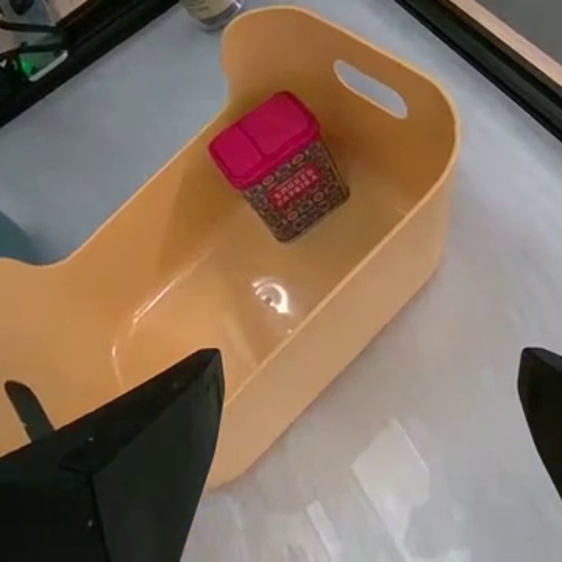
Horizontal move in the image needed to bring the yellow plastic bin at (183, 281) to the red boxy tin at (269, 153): right.
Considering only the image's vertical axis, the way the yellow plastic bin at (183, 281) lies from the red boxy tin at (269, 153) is down.
